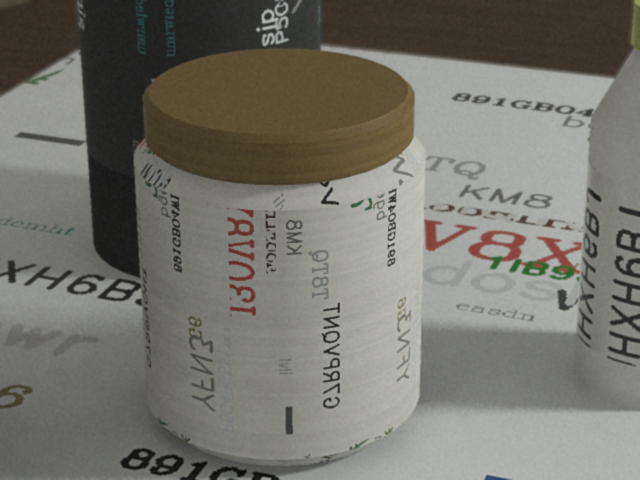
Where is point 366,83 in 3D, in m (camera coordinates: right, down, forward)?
(0.014, -0.046, 0.475)

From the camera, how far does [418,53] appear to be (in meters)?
3.36

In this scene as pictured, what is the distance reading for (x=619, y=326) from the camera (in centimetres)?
50.3

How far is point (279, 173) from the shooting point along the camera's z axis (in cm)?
44.0

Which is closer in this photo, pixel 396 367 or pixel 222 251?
pixel 222 251

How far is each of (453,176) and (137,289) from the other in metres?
0.16

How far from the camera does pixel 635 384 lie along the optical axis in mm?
507

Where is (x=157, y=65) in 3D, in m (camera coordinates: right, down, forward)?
(-0.056, -0.060, 0.559)

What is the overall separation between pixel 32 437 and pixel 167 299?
68 millimetres

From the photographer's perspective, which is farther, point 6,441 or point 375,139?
point 6,441

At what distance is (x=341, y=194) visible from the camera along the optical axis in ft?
1.46

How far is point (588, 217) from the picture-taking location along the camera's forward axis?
504mm

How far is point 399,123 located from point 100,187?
17.6 centimetres

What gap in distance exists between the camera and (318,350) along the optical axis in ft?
1.51

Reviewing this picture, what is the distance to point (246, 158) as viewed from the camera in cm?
43.9

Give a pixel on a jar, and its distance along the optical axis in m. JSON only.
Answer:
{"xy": [281, 253], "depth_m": 0.446}

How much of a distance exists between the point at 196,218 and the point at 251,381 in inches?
1.99

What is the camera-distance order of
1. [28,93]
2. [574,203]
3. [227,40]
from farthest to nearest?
[28,93]
[574,203]
[227,40]
